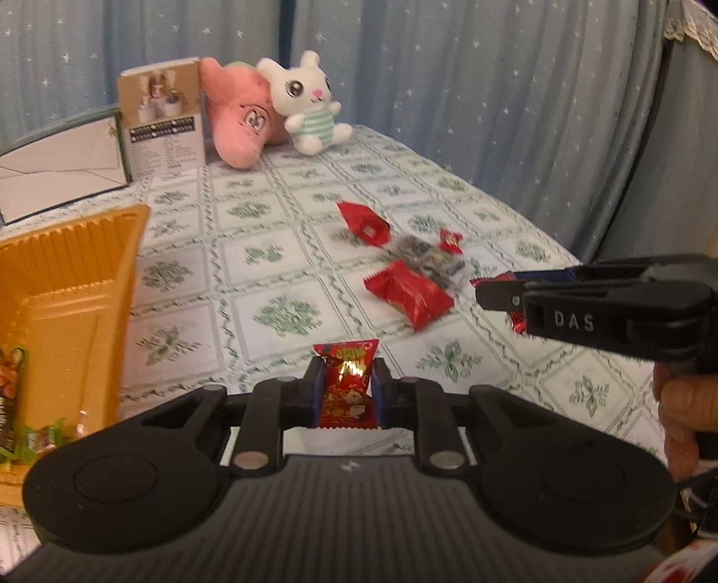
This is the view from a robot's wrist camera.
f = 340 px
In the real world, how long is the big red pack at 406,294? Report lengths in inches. Around 2.5 in
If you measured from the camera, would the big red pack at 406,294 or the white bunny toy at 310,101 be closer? The big red pack
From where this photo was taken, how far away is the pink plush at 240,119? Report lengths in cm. Around 48.3 cm
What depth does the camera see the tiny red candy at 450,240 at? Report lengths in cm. Around 35.5 cm
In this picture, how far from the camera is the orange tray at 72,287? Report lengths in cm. Around 26.3 cm
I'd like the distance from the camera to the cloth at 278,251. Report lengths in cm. Around 33.8 cm
